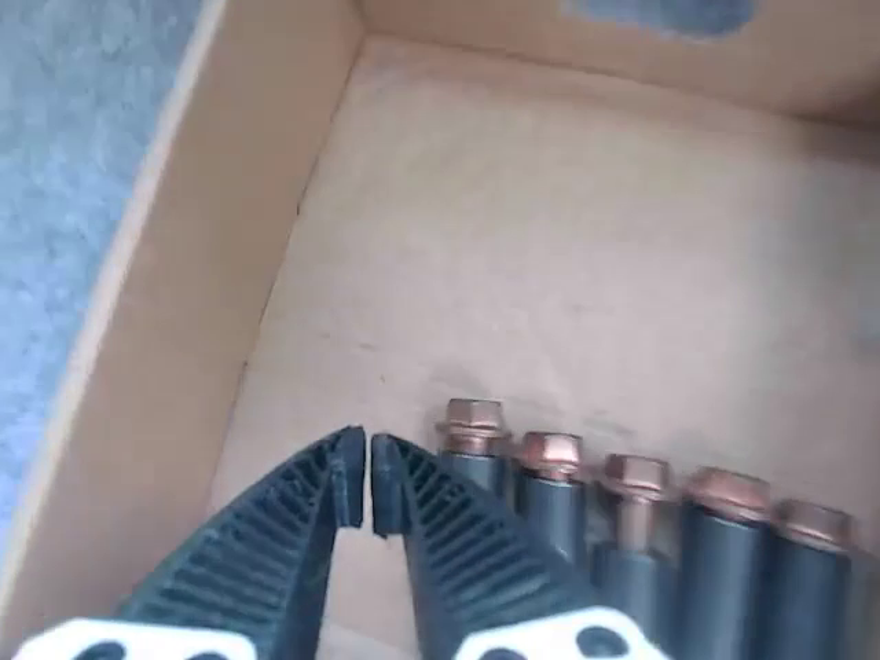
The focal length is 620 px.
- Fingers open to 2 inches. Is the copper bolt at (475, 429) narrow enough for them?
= yes
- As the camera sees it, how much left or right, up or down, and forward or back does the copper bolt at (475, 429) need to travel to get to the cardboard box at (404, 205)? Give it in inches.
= left by 0.8, up by 2.7, forward by 1.2
